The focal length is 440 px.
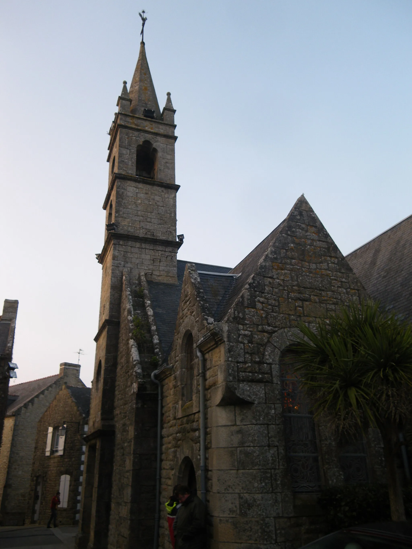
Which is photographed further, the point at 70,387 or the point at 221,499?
the point at 70,387

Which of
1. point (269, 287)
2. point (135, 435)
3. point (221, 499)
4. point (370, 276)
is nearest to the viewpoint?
point (221, 499)

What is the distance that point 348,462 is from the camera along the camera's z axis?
6.65 m

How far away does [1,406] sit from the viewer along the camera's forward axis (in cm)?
1483

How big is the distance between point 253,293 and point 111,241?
28.1 feet

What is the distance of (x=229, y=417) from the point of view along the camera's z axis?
6102mm

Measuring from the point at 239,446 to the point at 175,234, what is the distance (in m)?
10.1

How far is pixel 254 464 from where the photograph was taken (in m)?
5.88

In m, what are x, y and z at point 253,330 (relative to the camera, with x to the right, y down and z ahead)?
(0.72, 0.84, 6.57)

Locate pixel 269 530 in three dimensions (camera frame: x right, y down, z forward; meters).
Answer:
(0.82, 3.30, 5.62)

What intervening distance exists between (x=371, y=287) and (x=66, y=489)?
17238mm

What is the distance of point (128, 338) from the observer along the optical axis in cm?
1131

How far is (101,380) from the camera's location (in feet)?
41.5

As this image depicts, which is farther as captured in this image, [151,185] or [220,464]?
[151,185]

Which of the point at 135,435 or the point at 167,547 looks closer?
the point at 167,547

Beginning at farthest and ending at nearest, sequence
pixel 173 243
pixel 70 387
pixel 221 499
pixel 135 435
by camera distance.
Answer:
1. pixel 70 387
2. pixel 173 243
3. pixel 135 435
4. pixel 221 499

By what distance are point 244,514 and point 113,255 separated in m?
9.79

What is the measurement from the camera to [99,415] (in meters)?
12.2

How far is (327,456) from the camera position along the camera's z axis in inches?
254

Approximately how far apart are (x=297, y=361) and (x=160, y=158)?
12.5 meters

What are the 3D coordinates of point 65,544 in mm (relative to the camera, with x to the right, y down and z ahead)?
(-4477, 8634, 13891)

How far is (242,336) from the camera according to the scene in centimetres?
644

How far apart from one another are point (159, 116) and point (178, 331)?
12115mm
